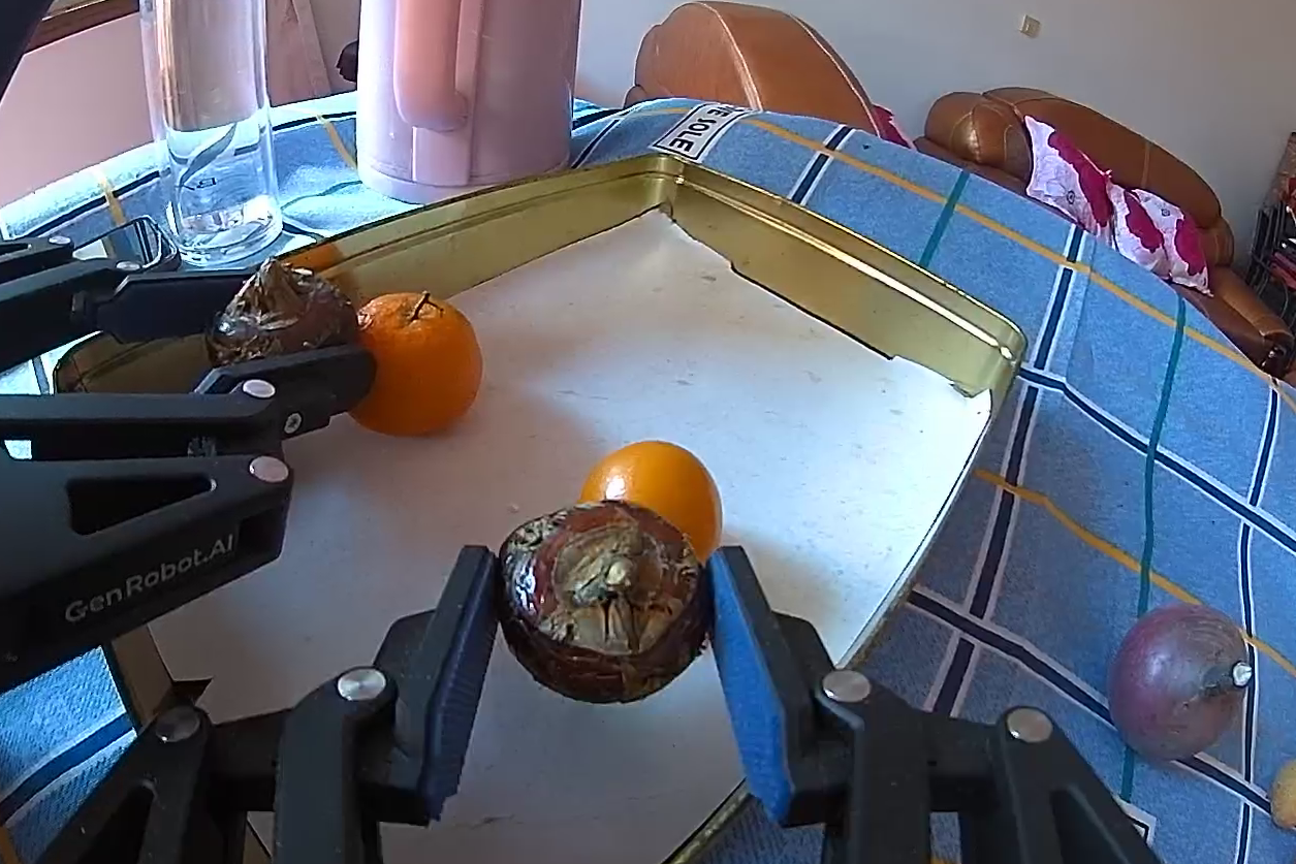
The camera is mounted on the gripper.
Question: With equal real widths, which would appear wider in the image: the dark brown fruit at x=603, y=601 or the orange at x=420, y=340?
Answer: the dark brown fruit

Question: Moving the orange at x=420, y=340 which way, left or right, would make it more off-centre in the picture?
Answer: left

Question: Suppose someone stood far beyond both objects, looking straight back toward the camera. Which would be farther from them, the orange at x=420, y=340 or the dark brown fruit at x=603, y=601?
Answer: the dark brown fruit

